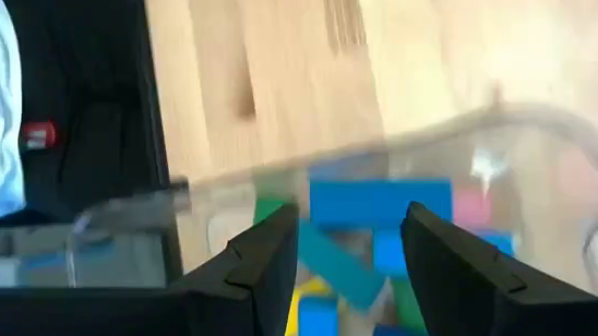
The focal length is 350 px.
- forward end effector travel left to the green block @ (x=409, y=315): 2.9 inches
- Fingers up or down in cam image for the green block @ (x=409, y=315): down
- TCP lateral offset to the green block @ (x=409, y=315): 1.8 inches to the right
